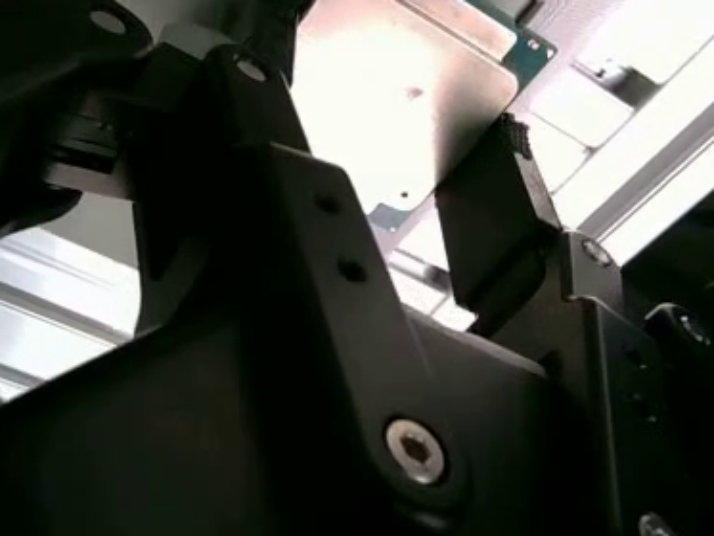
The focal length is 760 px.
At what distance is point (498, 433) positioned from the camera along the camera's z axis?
0.088 m

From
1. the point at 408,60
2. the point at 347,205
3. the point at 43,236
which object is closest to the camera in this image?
the point at 347,205

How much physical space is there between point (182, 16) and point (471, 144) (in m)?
0.072

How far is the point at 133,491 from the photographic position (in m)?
0.061

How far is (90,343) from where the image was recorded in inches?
10.01

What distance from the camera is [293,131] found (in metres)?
0.104

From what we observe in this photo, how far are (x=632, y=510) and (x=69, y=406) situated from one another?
5.6 cm

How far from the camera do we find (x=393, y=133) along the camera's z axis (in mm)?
154

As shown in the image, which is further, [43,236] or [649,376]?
[43,236]

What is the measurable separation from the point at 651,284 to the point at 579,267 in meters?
1.320

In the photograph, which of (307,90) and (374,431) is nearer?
(374,431)

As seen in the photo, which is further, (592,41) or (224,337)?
(592,41)

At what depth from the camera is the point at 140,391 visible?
6.9cm

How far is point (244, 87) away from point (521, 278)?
6.0cm

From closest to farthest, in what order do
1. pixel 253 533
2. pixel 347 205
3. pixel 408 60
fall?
pixel 253 533 < pixel 347 205 < pixel 408 60

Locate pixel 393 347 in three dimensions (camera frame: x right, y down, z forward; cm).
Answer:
(0.4, 0.8, 7.9)

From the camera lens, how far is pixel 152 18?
0.170 meters

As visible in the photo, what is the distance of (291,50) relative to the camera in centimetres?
13.1

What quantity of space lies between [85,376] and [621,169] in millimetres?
175

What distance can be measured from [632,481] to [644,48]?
13.4 centimetres

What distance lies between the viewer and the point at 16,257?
229mm

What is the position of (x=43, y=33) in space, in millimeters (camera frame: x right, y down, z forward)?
(-41, -30, 95)

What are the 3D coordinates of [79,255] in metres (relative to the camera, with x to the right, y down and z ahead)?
(-0.085, -0.004, 0.228)
